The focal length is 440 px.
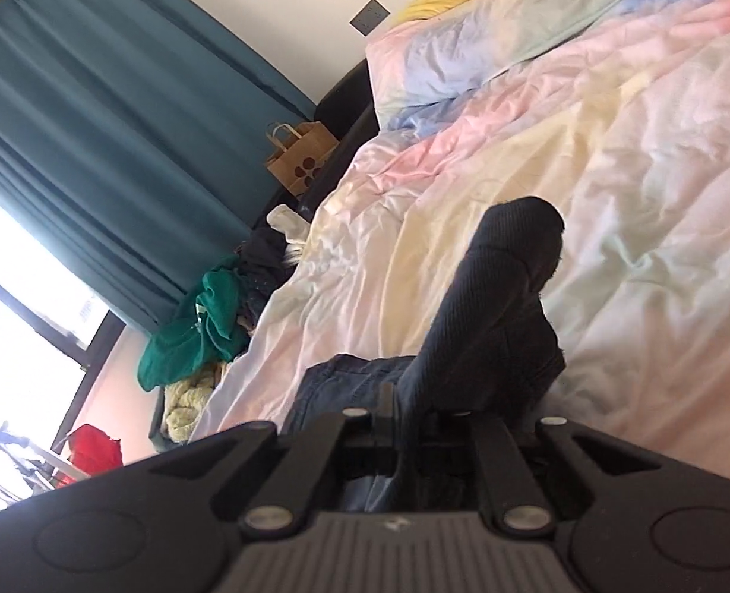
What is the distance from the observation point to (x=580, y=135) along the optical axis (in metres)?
0.359

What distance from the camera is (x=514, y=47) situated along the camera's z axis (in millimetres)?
578

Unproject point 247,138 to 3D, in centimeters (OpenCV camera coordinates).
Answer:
(-53.8, -70.7, 186.9)

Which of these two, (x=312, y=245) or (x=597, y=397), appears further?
(x=312, y=245)

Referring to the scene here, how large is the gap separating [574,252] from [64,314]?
1996 mm

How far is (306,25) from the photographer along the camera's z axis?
156.3cm

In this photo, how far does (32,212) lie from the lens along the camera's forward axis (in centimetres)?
137.8

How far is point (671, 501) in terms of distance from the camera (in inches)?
1.99

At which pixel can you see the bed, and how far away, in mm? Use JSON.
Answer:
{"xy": [660, 185], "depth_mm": 254}

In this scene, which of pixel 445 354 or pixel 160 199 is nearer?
pixel 445 354

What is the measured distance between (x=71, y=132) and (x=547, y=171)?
73.42 inches

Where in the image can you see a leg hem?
[511,274]

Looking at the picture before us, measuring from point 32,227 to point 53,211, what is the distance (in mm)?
110

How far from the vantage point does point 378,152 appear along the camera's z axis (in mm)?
719

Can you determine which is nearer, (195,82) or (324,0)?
(324,0)

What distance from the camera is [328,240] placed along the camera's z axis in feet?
2.217

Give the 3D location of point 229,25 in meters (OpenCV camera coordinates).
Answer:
(-0.668, -1.273, 1.747)

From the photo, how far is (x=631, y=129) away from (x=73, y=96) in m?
1.985

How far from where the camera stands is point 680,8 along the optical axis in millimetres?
294
